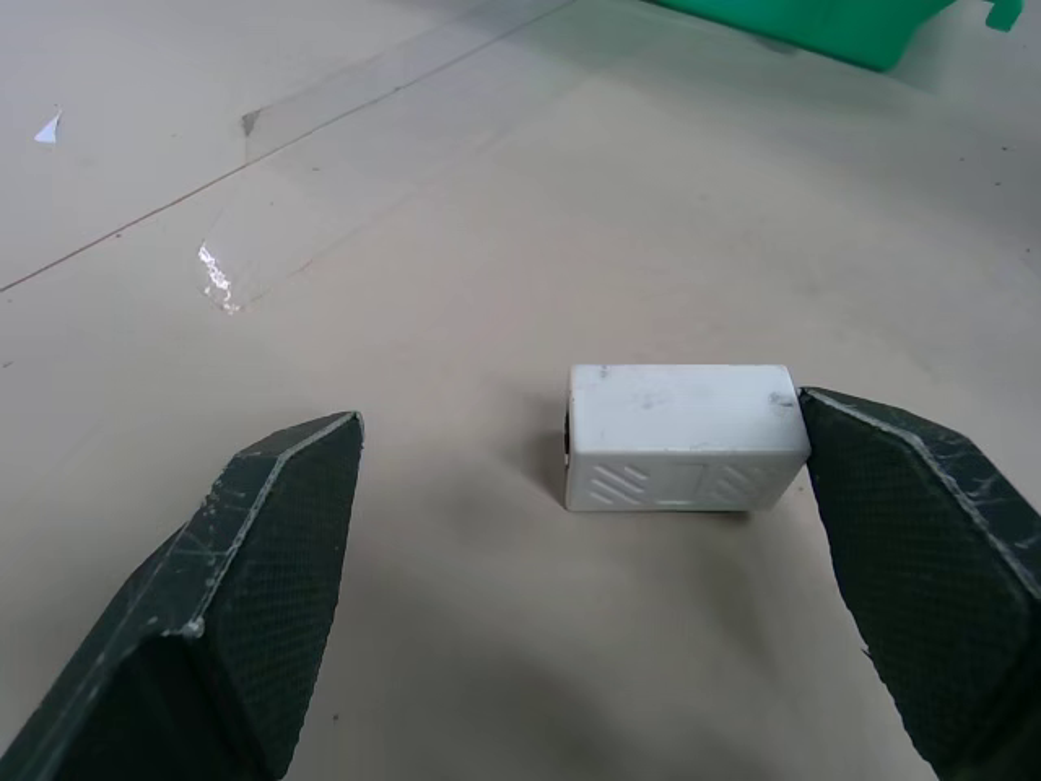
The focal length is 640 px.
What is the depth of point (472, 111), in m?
0.193
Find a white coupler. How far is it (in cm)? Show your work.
Location: (685, 438)
Opposite edges: (568, 438), (807, 438)
Apparent size = 807 − 568 = 239 px
Physical size ≈ 3.5 cm
Distance = focal length × physical size / apparent size = 640 × 3.5 / 239 = 9.4 cm
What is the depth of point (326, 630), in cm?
8.4
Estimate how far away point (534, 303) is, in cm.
13.9
